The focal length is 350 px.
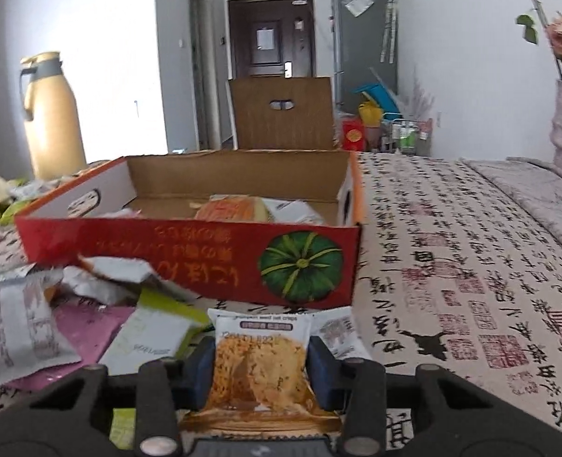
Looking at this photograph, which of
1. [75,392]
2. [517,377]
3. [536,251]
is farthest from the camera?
[536,251]

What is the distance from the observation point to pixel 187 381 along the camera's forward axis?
0.09m

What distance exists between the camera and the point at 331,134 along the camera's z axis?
1.29 m

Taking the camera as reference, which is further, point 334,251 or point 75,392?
point 334,251

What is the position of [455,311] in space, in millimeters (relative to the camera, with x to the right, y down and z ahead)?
(139, 62, 244)

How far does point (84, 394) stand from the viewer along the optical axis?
65mm

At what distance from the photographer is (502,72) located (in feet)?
3.27

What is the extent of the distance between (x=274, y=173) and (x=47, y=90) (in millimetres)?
587

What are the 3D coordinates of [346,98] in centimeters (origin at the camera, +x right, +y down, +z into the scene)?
(59.8, -117.9, 295.0)

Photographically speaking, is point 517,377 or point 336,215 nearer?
point 517,377

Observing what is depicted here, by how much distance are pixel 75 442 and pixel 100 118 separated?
3.30m

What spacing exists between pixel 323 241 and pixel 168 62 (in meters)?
3.09

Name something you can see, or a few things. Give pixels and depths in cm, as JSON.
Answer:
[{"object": "crisp packet", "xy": [258, 377], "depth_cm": 11.1}, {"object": "red box", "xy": [186, 241], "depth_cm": 24.4}]

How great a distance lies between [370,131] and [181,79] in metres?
1.95

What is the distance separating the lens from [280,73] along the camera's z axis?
4531 millimetres

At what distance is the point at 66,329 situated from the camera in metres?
0.20

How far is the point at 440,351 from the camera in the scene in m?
0.21

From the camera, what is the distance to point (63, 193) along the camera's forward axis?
1.146ft
